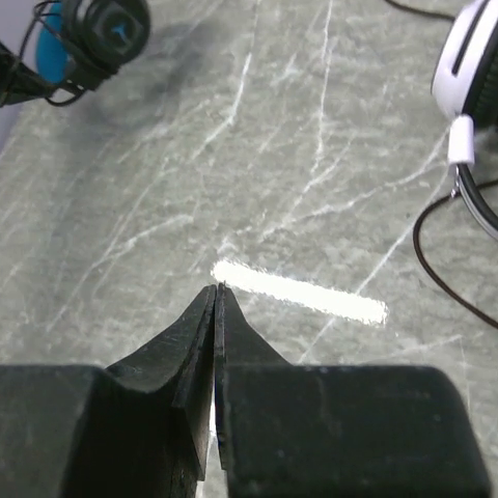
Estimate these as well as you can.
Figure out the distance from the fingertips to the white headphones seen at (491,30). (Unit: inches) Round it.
11 inches

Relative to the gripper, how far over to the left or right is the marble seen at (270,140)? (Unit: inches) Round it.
right: 2 inches

